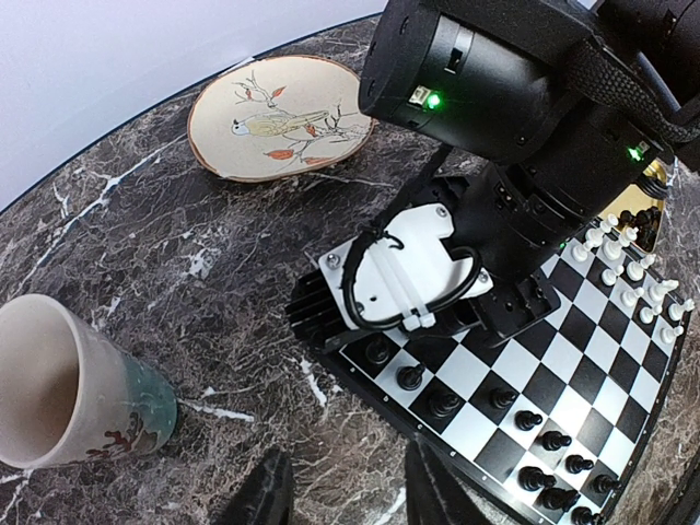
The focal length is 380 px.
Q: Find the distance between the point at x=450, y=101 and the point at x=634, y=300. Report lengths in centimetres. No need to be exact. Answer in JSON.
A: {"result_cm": 30}
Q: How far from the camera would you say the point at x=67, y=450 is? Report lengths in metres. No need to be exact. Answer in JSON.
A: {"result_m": 0.13}
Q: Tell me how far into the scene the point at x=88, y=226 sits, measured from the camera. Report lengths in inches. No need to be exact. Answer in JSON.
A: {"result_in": 13}
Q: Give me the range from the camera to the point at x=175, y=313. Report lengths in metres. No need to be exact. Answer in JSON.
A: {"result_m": 0.30}
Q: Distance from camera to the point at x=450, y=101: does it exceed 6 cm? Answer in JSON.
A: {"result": true}
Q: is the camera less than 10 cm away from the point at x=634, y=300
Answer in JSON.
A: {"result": false}
